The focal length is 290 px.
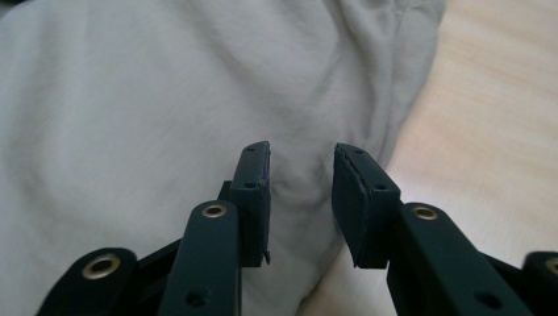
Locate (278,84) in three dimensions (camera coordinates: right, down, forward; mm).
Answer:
(0, -32, 127)

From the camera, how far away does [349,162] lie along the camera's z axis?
0.088m

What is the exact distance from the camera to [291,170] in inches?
4.03

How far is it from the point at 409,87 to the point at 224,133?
3.19 inches

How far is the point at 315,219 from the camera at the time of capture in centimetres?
9.7

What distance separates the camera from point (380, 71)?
122mm

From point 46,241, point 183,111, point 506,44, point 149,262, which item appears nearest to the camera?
point 149,262

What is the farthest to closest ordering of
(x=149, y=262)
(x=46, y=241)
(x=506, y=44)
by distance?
(x=506, y=44) > (x=46, y=241) > (x=149, y=262)

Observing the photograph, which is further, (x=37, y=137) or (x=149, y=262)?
(x=37, y=137)

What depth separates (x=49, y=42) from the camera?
5.93 inches

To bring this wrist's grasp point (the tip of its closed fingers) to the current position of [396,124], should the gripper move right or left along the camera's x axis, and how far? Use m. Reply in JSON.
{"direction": "right", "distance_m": 0.038}

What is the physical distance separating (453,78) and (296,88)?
0.268 ft

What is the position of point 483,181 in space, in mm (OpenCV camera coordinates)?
(85, 10, 117)

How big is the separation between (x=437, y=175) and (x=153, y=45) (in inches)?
5.90

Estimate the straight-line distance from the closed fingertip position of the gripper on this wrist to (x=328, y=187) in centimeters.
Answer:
1.5

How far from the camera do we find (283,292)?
0.089 metres

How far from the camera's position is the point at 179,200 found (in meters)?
0.101

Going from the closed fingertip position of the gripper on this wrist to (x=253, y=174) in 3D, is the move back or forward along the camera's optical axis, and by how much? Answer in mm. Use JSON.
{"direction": "back", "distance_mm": 34}

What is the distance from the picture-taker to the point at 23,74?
138 mm

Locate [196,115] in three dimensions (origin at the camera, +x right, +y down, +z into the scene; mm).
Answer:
(-35, -18, 122)

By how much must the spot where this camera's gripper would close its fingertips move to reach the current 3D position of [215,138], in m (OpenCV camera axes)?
(-0.034, -0.014, 0.003)

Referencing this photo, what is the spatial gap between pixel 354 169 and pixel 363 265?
2.7 cm

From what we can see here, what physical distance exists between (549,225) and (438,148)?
0.157ft

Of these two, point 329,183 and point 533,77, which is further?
point 533,77

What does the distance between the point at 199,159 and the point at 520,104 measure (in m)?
0.150

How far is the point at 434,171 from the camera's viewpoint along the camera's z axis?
0.390ft
